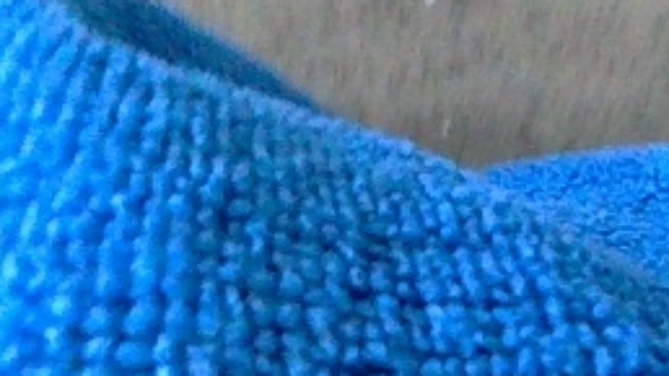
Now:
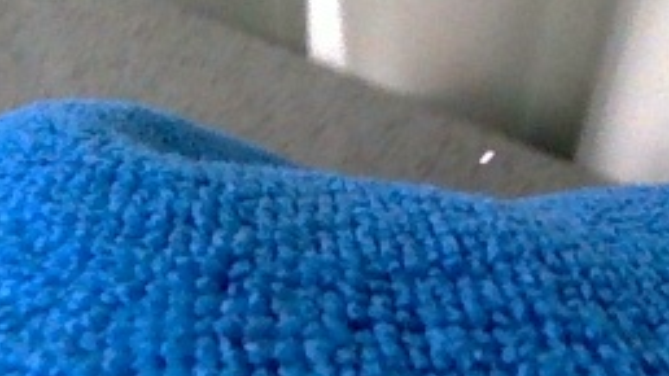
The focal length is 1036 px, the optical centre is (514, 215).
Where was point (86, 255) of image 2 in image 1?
moved
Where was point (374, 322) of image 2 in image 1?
moved
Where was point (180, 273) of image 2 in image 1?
moved
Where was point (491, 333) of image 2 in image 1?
moved
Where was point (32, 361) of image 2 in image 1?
moved
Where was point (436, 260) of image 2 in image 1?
moved
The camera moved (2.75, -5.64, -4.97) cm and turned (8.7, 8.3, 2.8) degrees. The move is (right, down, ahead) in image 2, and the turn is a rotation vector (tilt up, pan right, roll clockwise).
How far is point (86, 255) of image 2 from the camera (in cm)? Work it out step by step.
In image 1: it moved, so can't triangulate
Depth ≈ 6.9 cm
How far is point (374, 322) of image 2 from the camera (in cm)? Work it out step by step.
In image 1: it moved, so can't triangulate
Depth ≈ 6.8 cm
